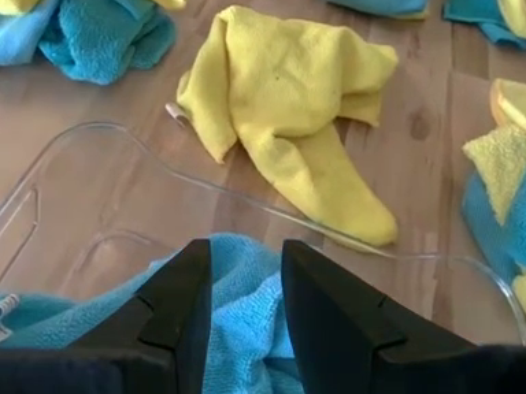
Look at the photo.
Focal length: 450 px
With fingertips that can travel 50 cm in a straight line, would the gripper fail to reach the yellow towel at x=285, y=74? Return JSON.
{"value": false}
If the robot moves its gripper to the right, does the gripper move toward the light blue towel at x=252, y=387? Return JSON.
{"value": true}
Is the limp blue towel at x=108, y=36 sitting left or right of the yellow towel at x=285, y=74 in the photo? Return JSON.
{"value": "left"}
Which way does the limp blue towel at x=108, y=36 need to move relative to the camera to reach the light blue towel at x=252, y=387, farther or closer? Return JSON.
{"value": "closer"}
